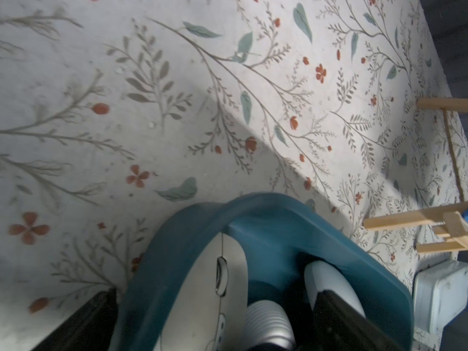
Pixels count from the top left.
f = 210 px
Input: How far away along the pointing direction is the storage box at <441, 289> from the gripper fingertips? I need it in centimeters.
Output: 16.3 centimeters forward.
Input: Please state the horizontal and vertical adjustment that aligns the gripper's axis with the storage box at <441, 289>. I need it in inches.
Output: Move the gripper 14.3 inches right and 8.1 inches down.
